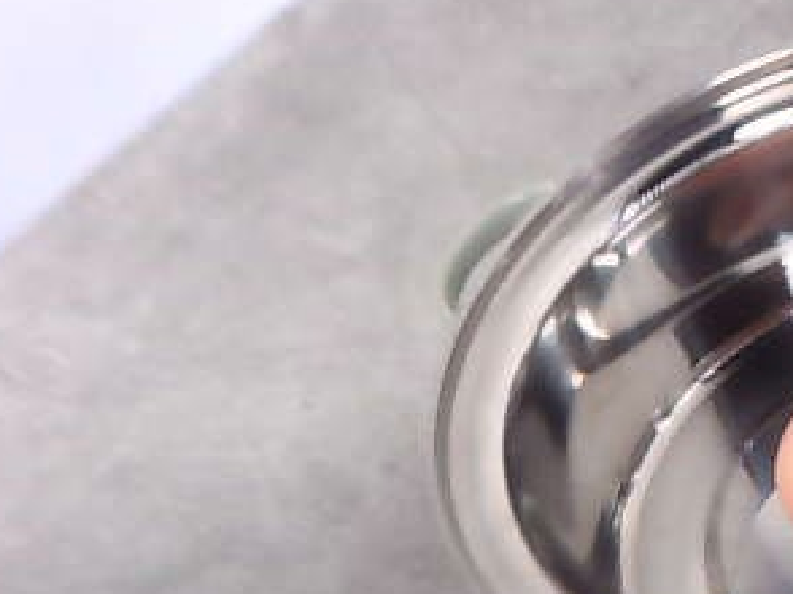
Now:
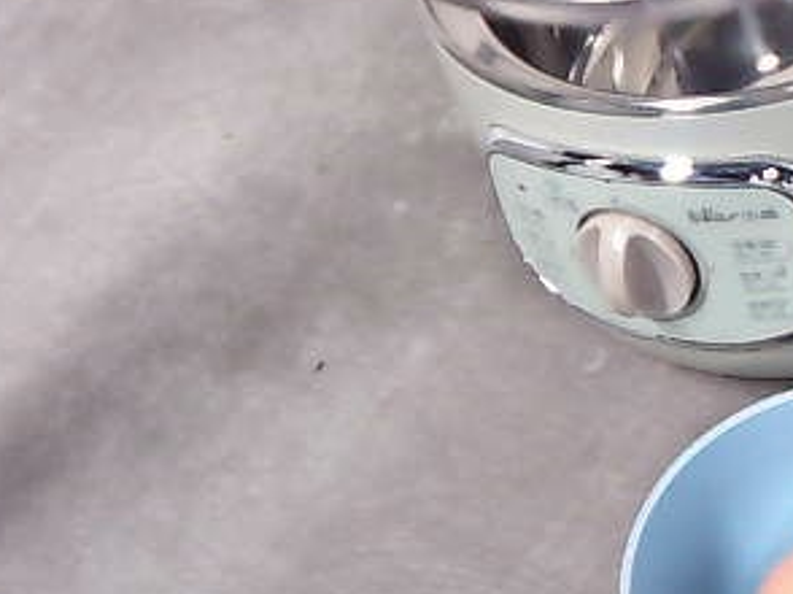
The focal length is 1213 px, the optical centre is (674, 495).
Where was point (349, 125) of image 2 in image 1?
[423, 417]
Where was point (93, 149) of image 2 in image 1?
[176, 394]
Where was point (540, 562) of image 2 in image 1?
out of view
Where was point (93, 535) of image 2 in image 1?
out of view
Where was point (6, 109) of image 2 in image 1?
[109, 327]
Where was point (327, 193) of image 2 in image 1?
[386, 499]
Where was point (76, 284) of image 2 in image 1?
[127, 560]
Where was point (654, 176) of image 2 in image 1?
out of view
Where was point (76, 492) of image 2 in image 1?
out of view
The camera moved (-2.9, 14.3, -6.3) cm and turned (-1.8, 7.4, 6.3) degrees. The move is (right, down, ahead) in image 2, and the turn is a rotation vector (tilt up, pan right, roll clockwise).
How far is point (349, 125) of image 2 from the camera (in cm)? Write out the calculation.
Match in image 1: (423, 417)
Lens distortion: small
With the camera's turn undone = (423, 417) rotated by (1.8, -7.4, -6.3) degrees = (244, 413)
Disparity in y = 413 - 125 = 288 px
Pixels from centre = 413 - 495 = -82 px
Depth = (focal length * move down - pixels from centre * move ahead) / disparity = (1213 * 14.3 - (-82) * (-6.3)) / 288 = (17345.9 - 516.6) / 288 = 16829.3 / 288 = 58.4 cm
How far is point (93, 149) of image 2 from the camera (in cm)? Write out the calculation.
Match in image 1: (176, 394)
Lens distortion: small
With the camera's turn undone = (176, 394) rotated by (1.8, -7.4, -6.3) degrees = (-31, 416)
Disparity in y = 416 - 149 = 267 px
Pixels from centre = 416 - 495 = -79 px
Depth = (focal length * move down - pixels from centre * move ahead) / disparity = (1213 * 14.3 - (-79) * (-6.3)) / 267 = (17345.9 - 497.7) / 267 = 16848.2 / 267 = 63.1 cm
